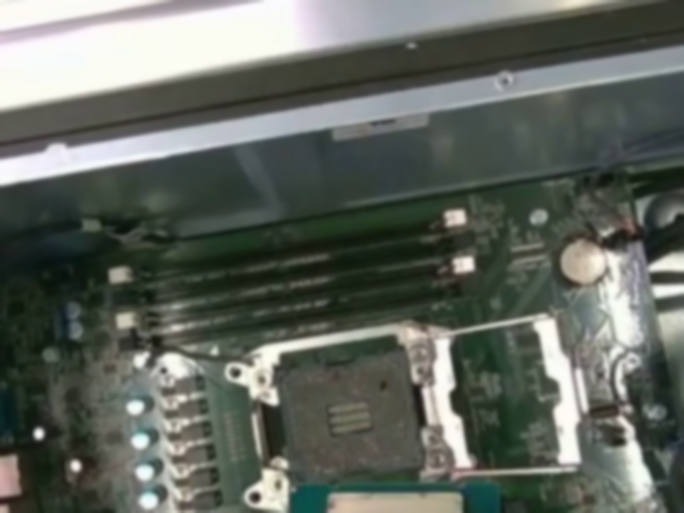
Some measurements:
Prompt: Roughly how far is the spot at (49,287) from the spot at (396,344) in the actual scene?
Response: 159 mm

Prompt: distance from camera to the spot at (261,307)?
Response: 330 mm

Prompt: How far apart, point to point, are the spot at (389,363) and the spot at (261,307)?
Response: 62 mm

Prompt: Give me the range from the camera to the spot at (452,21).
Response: 372 mm

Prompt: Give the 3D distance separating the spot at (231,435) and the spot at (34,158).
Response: 172 mm

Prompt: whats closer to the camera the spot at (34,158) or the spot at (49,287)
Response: the spot at (34,158)

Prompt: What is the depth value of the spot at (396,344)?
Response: 326 mm

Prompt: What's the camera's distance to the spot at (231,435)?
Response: 323 mm

